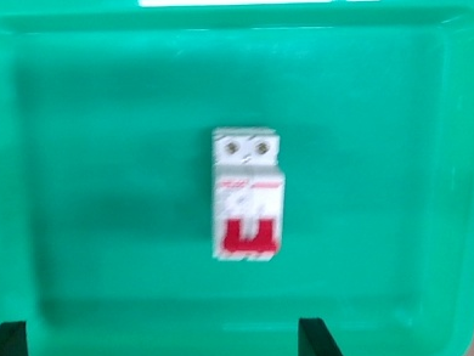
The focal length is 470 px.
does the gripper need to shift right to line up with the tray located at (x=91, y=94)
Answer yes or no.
no
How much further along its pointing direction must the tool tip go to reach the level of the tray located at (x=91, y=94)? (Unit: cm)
15.6 cm
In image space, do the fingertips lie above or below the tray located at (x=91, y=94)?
below
